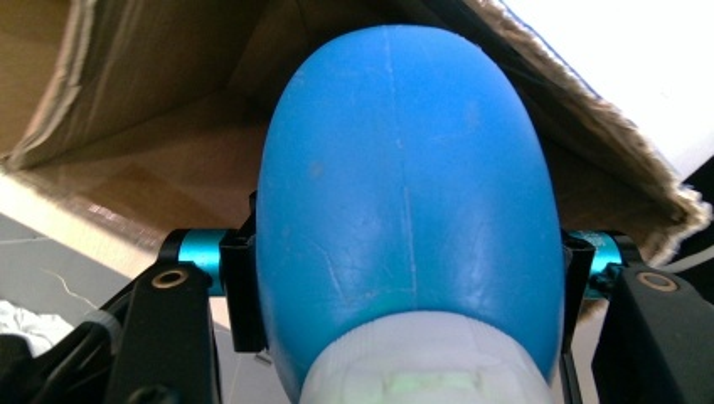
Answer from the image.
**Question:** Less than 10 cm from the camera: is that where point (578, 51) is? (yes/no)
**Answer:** no

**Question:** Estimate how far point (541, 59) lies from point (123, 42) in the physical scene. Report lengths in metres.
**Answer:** roughly 0.104 m

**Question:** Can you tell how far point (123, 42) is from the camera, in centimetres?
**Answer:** roughly 9.7 cm

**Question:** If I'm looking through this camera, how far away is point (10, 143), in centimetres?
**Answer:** roughly 9.4 cm

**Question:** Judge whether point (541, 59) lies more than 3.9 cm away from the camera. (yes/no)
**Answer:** yes

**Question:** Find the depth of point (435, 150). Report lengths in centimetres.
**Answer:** roughly 6.6 cm

